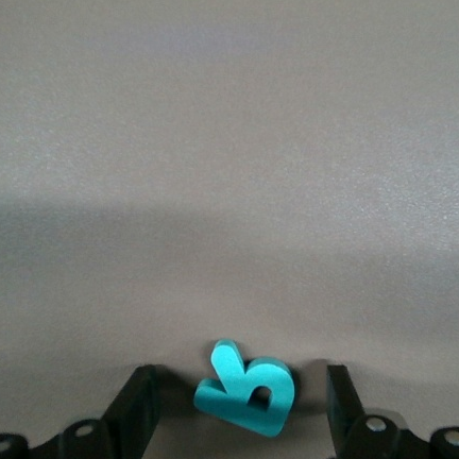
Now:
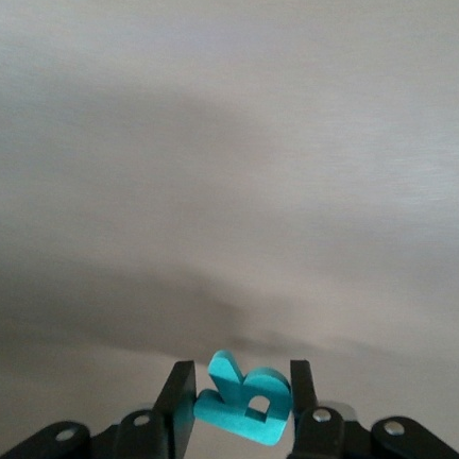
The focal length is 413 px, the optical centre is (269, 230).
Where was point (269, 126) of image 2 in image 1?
out of view
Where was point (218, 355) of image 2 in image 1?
moved
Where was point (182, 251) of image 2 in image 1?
[439, 223]
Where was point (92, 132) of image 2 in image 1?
[324, 104]
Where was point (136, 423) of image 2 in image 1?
on the gripper
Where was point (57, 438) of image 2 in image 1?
on the gripper
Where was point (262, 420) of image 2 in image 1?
moved
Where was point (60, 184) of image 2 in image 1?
[294, 169]
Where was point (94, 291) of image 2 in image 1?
[345, 292]
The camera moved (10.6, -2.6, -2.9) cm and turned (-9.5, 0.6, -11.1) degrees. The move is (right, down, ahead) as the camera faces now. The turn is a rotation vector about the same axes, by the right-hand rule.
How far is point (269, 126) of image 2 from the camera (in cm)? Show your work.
In image 1: out of view, so can't triangulate
Estimated depth ~ 17.9 cm
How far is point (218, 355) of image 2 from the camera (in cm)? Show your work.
In image 1: it moved, so can't triangulate
Estimated depth ~ 14.6 cm
